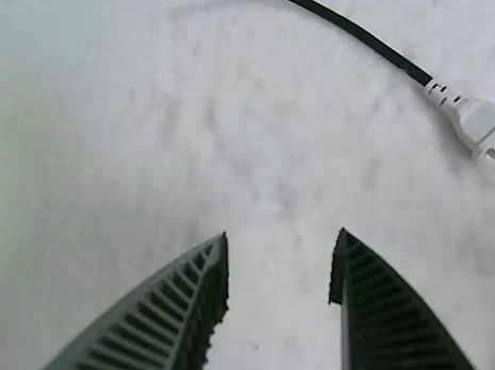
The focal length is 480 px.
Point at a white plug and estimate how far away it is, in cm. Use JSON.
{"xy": [481, 121], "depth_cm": 19.5}
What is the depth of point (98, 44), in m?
0.245
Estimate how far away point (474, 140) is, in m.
0.193
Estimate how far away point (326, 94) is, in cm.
21.9
